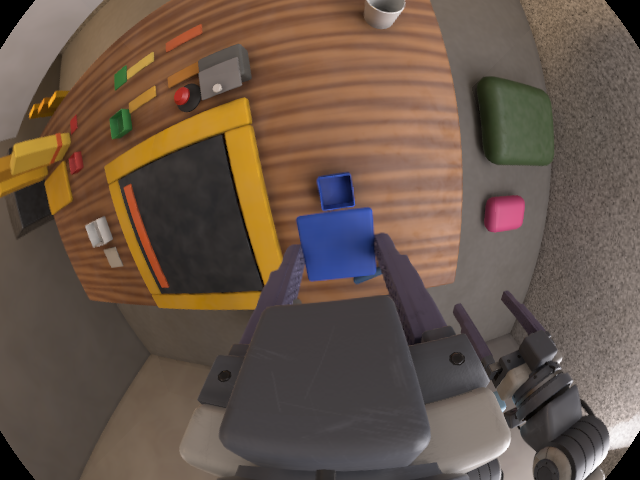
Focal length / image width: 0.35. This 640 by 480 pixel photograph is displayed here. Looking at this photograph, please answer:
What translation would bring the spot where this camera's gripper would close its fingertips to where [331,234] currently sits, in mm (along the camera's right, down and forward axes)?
(-6, -11, -10)

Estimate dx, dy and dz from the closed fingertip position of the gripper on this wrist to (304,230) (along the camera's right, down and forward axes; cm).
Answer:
(-2.5, -1.3, -1.0)

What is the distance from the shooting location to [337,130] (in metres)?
0.368

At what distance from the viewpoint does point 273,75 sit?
0.329 metres

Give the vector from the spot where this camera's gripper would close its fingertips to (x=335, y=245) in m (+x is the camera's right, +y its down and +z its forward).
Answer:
(-0.003, -0.003, -0.007)

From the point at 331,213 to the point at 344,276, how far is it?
0.166ft

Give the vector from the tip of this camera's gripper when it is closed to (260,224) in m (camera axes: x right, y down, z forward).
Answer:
(-0.130, -0.037, 0.258)

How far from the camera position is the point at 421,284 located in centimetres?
9.7

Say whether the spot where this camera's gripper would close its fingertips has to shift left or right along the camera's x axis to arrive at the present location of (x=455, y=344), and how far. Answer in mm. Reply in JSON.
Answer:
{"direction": "right", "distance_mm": 25}

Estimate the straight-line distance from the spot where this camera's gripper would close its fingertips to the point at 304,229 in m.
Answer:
0.031

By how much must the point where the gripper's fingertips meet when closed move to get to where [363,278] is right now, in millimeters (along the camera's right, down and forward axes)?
(79, 75, 299)

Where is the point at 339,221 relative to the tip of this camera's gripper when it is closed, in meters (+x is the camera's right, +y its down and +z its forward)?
(-0.001, -0.019, -0.015)

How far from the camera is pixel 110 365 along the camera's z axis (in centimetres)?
136.8

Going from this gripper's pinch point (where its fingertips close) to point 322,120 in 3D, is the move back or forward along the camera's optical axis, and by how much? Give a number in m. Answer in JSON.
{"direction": "forward", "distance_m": 0.194}

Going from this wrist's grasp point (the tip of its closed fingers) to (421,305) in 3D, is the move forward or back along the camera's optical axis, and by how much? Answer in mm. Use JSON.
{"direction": "back", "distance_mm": 85}

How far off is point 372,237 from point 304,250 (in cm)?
5.0

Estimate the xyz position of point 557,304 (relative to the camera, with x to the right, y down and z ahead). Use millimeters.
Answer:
(1760, 478, 937)

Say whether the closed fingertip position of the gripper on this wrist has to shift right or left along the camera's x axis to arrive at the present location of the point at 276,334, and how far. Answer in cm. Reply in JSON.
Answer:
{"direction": "left", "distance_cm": 2.3}

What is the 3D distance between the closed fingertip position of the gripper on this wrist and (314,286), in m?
0.351

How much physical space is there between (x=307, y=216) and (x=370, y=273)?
0.065 m
